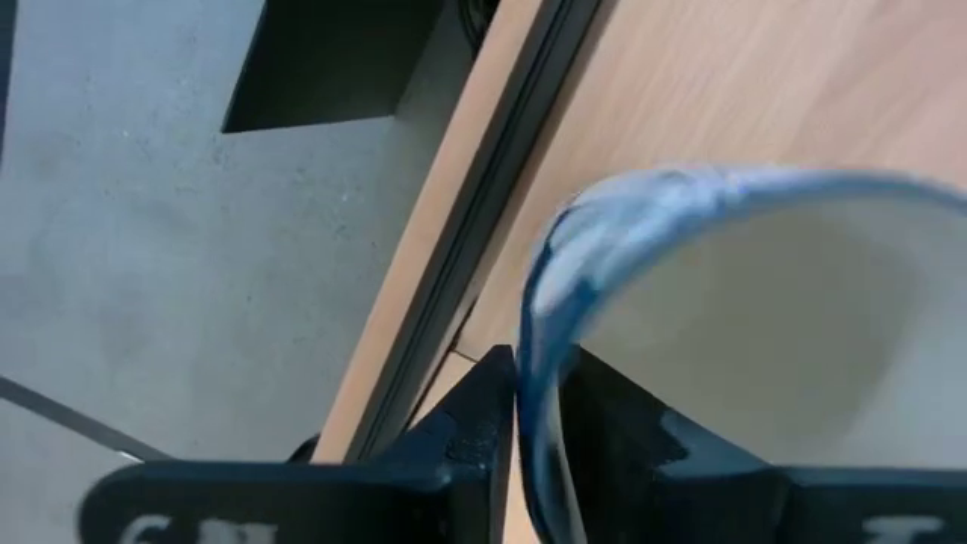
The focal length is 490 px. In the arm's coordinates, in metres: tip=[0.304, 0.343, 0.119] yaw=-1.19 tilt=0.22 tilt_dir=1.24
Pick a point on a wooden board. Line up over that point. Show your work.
Wooden board: at (793, 82)
Spot straight below the gripper: (533, 362)
Gap right in the picture ≈ 0.075 m
Gap up in the picture ≈ 0.070 m
Picture right, in the arm's axes = (cos(yaw), sin(yaw)) = (cos(-1.19), sin(-1.19)) = (0.372, -0.928)
Picture up, in the arm's axes = (-sin(yaw), cos(yaw)) = (0.928, 0.372)
Move = gap right × picture right + gap up × picture up = 0.075 × (0.372, -0.928) + 0.070 × (0.928, 0.372) = (0.093, -0.044) m
Goal = tip + move = (0.304, 0.343) + (0.093, -0.044) = (0.397, 0.299) m
Length of the move = √(0.093² + (-0.044)²) = 0.103 m
Lined up before moving (within 0.02 m)? 0.103 ≥ 0.02, so no
